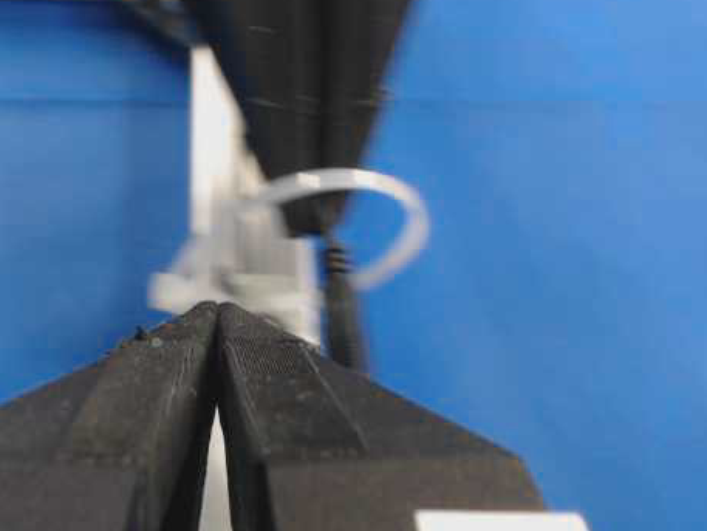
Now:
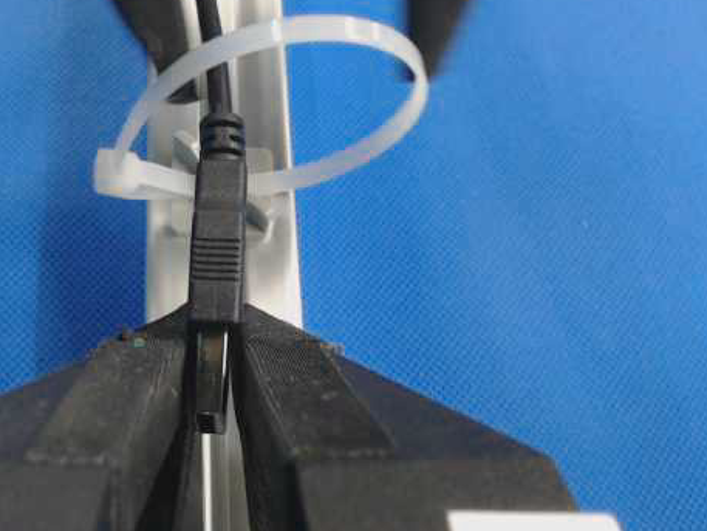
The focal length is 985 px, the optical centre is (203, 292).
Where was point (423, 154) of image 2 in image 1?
[418, 289]
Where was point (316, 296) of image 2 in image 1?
hidden
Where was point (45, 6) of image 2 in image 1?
[107, 173]
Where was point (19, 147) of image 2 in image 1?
[85, 282]
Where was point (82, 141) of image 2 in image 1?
[136, 278]
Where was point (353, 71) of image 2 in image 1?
[359, 224]
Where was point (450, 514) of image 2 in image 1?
on the gripper
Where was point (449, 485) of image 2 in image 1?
on the gripper
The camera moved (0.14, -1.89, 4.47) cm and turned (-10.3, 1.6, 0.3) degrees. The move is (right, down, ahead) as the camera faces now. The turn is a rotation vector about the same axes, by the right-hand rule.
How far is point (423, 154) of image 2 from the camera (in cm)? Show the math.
In image 1: (418, 289)
Lens distortion: small
Corrected for the turn = (418, 289) rotated by (10.3, -1.6, -0.3) degrees = (392, 109)
Shift in y = 109 - 154 = -45 px
Pixels from centre = 109 - 292 = -183 px
Depth = (focal length · move down - pixels from centre · move ahead) / shift = (985 · (-1.89) - (-183) · 4.47) / (-45) = (-1861.65 - (-818.01)) / (-45) = -1043.64 / (-45) = 23.2 cm
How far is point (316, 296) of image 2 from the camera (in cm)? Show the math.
In image 1: hidden, so can't triangulate
Depth ≈ 21.5 cm
